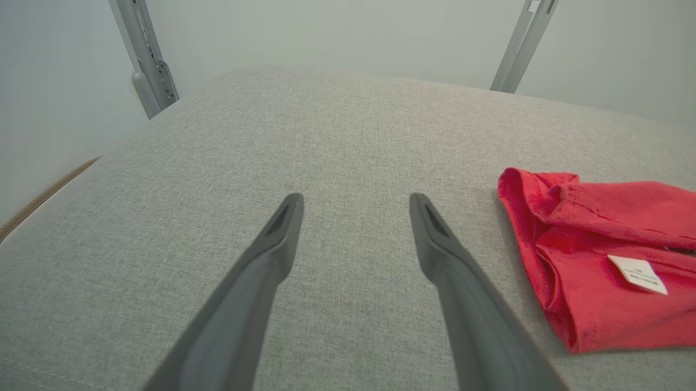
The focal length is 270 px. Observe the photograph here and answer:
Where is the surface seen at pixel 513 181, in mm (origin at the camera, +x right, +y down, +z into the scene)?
(141, -5, 223)

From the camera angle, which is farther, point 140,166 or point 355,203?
point 140,166

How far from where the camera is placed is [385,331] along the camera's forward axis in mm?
158

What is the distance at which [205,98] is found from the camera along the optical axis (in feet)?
1.163

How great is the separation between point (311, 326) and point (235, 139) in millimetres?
198

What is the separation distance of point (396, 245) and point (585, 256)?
5.55 inches

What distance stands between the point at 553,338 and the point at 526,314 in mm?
21

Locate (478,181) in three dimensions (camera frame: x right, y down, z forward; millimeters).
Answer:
(121, -6, 243)

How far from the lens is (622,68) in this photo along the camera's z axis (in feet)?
2.157

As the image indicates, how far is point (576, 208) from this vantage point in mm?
200

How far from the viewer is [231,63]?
768mm

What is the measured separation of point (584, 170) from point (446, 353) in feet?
0.804

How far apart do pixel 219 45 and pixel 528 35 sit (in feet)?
2.691

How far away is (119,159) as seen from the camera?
25.2cm

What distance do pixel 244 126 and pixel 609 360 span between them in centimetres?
35.2

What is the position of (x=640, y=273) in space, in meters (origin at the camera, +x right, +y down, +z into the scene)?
(0.211, 0.063, 0.178)

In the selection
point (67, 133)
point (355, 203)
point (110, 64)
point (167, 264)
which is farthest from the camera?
point (110, 64)

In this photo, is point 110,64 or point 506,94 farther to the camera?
point 110,64

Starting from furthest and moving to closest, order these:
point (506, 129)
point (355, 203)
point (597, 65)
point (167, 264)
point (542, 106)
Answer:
1. point (597, 65)
2. point (542, 106)
3. point (506, 129)
4. point (355, 203)
5. point (167, 264)

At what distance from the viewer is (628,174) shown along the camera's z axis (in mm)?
269

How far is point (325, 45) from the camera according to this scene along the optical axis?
712 mm

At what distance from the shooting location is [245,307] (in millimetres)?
63

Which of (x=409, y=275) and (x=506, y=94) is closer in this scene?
(x=409, y=275)
